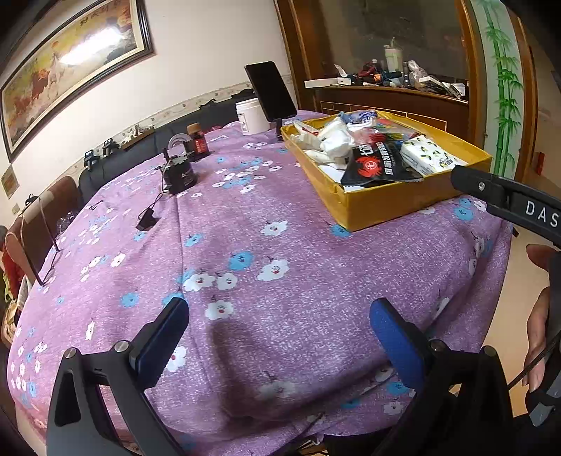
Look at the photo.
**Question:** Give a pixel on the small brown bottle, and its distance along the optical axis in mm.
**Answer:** (x=198, y=142), 459 mm

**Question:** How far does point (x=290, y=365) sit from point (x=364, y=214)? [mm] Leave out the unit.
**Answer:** 131

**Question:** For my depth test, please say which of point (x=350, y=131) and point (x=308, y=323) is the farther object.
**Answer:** point (x=350, y=131)

